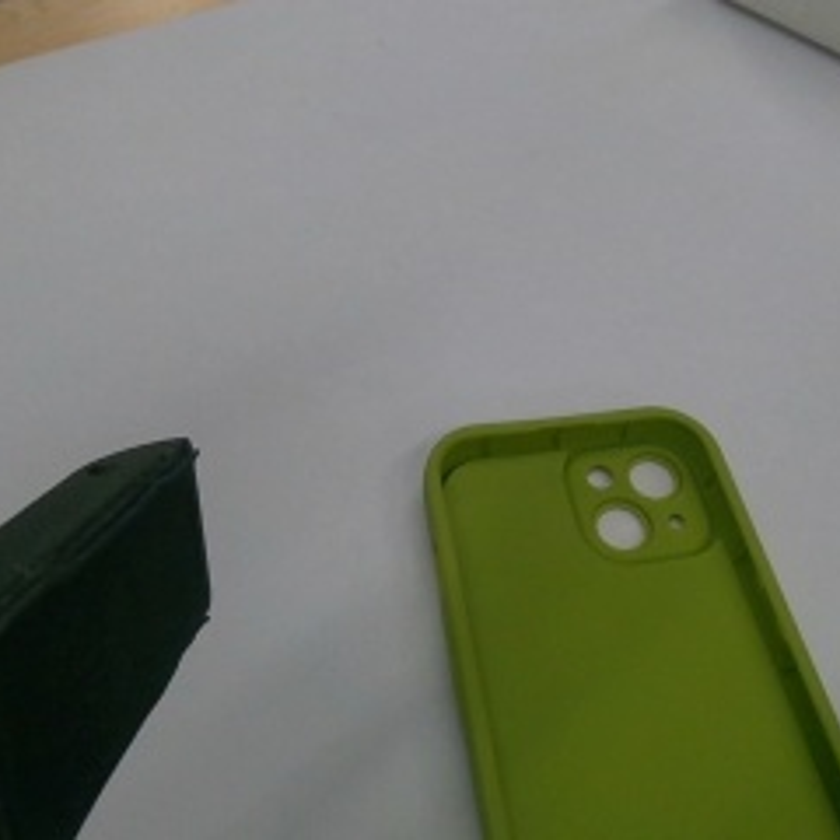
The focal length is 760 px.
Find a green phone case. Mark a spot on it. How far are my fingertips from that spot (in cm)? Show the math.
Where the fingertips would meet: pixel (552, 470), depth ≈ 11.4 cm
Green phone case: pixel (638, 645), depth ≈ 17.2 cm
Forward = object depth - fingertip depth = 17.2 - 11.4 = 5.8 cm
Right of the fingertips ≈ 2.5 cm
Down from the fingertips ≈ 4.4 cm
Total distance = √(forward² + right² + down²) = √(5.8² + 2.5² + 4.4²) = 7.7 cm
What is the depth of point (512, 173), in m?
0.279
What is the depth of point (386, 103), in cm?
29.9
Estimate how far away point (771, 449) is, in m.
0.212
